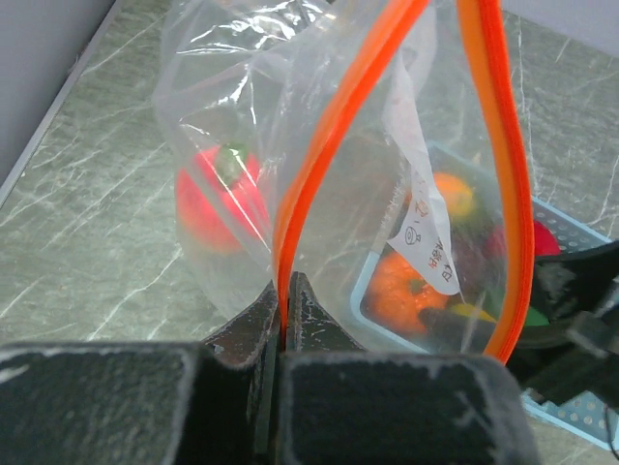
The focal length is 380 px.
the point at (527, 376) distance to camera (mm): 220
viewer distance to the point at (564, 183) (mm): 528
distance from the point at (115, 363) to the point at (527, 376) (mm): 248
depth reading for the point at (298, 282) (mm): 130
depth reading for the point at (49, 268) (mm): 376
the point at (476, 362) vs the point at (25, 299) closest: point at (476, 362)
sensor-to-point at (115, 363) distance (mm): 34
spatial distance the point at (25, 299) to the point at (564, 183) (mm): 671
